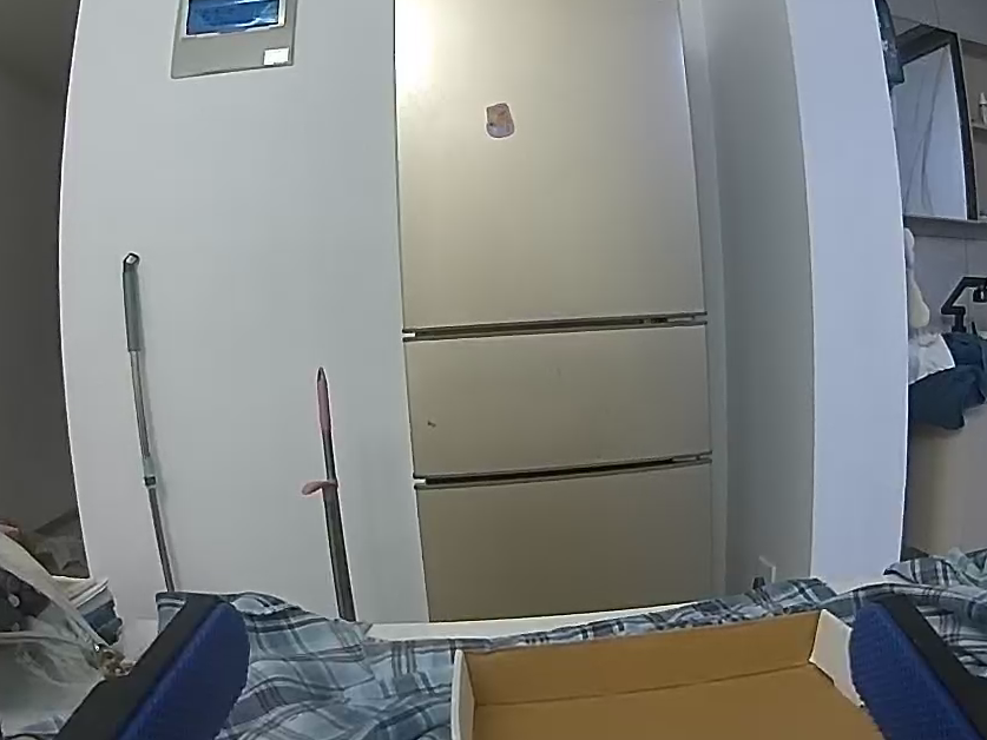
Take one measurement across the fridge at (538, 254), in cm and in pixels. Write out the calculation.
Physical span ~ 51.5 cm
Endpoints: (401, 263), (699, 245)
Span in the image = sqrt((699 - 401)**2 + (263 - 245)**2) = 299 px
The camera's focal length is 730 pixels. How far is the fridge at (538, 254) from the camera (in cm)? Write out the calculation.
Distance from the camera = focal length * physical span / span in the image = 730 * 51.5 / 299 = 125.7 cm
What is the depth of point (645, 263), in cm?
123.2
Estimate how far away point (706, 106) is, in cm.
176.5
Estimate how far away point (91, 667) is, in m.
0.376
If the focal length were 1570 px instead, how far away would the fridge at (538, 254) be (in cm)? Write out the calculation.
Distance from the camera = focal length * physical span / span in the image = 1570 * 51.5 / 299 = 270.4 cm
